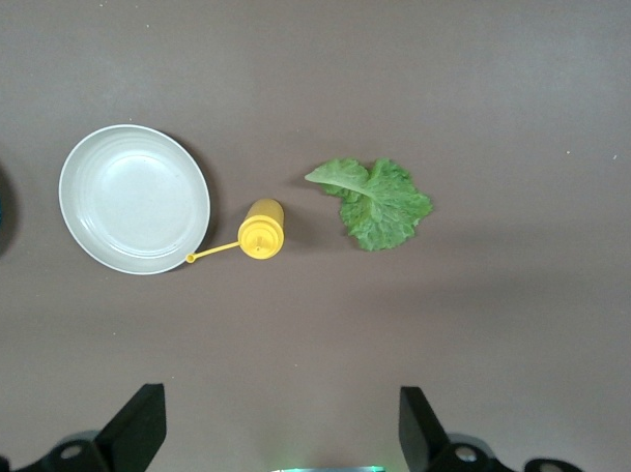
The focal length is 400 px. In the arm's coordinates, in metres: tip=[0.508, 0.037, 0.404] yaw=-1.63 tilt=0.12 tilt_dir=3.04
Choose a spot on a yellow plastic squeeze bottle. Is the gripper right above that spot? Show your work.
Yellow plastic squeeze bottle: at (260, 232)
Spot straight below the gripper: (302, 225)
Error right in the image ≈ -0.039 m
Error up in the image ≈ 0.020 m
Image right, in the arm's axes = (cos(yaw), sin(yaw)) = (cos(-1.63), sin(-1.63)) = (-0.059, -0.998)
Image up, in the arm's axes = (-sin(yaw), cos(yaw)) = (0.998, -0.059)
Move = error right · image right + error up · image up = -0.039 · (-0.059, -0.998) + 0.020 · (0.998, -0.059) = (0.022, 0.038) m
Goal = tip + move = (0.508, 0.037) + (0.022, 0.038) = (0.530, 0.075) m
Distance to move = √(0.022² + 0.038²) = 0.044 m
Lined up (within 0.02 m)? 0.044 ≥ 0.02, so no
